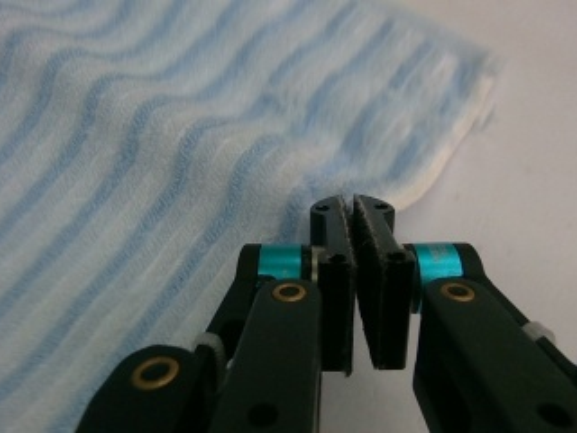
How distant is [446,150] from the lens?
13.7cm

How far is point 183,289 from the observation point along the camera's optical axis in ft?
0.380

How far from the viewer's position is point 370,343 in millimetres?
83

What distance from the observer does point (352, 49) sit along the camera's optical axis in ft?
0.514

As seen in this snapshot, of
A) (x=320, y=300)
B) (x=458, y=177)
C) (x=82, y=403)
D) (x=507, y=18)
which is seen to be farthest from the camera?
(x=507, y=18)

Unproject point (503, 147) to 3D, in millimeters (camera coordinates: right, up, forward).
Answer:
(78, 25, 138)

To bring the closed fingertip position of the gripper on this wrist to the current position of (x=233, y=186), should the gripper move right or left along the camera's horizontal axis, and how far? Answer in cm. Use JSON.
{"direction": "left", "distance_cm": 3.2}

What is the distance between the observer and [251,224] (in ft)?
0.408

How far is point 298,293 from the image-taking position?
0.230 ft

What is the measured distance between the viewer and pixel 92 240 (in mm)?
122

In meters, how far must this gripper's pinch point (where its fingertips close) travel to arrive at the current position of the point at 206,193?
0.046

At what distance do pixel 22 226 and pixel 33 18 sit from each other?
3.66 inches

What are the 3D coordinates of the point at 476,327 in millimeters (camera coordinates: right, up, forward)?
(29, -17, 59)

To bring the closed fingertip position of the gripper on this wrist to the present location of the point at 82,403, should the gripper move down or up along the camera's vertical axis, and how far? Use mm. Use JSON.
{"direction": "down", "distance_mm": 42}

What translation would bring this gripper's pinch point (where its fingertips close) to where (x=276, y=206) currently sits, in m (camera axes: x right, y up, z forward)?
(-0.018, 0.010, 0.015)

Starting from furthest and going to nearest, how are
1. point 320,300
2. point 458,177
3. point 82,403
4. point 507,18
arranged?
1. point 507,18
2. point 458,177
3. point 82,403
4. point 320,300

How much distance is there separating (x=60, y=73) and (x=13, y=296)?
0.084 meters

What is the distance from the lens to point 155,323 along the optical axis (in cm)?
11.2

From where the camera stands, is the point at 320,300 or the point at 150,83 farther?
the point at 150,83

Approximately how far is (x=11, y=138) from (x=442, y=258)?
143mm

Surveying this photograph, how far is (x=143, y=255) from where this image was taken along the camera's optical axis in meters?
0.120

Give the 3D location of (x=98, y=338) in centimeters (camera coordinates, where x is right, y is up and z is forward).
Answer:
(-5.2, -3.3, 11.0)

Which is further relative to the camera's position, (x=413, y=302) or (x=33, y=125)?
(x=33, y=125)

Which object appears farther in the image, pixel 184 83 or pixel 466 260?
pixel 184 83

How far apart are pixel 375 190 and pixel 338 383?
0.201 ft

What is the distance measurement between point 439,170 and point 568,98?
0.067 metres
